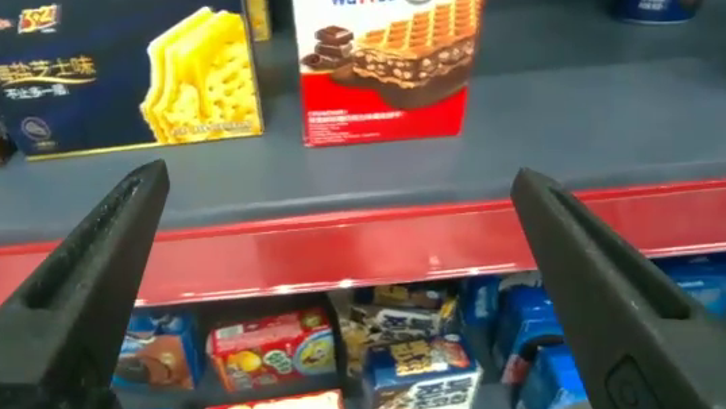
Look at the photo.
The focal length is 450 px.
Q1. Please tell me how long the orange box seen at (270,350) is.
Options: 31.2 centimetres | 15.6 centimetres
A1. 15.6 centimetres

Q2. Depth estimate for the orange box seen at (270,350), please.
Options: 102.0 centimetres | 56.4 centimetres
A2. 56.4 centimetres

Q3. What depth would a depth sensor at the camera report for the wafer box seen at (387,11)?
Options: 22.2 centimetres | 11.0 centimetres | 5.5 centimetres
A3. 22.2 centimetres

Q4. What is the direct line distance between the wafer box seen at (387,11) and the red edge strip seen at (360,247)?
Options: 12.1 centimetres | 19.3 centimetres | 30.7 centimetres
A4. 12.1 centimetres

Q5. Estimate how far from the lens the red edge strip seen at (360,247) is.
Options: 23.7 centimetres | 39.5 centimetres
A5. 23.7 centimetres

